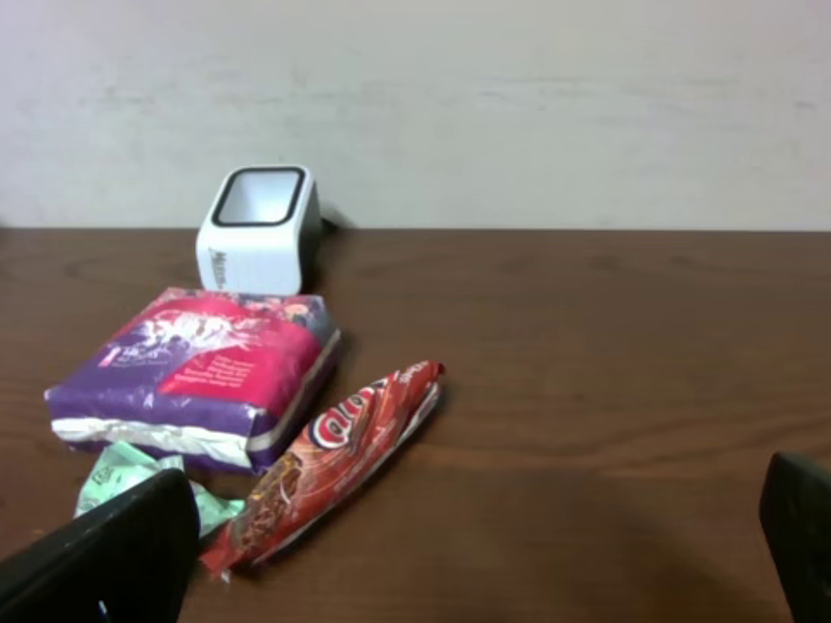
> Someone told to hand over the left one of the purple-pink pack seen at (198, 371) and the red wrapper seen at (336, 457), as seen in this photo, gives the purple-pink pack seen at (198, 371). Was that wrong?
no
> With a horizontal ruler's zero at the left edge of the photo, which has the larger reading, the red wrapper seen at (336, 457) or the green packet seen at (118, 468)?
the red wrapper
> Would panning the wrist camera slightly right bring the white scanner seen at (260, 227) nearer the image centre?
no
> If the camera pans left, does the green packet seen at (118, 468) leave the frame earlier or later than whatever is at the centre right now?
later
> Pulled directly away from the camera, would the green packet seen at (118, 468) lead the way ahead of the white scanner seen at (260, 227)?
no
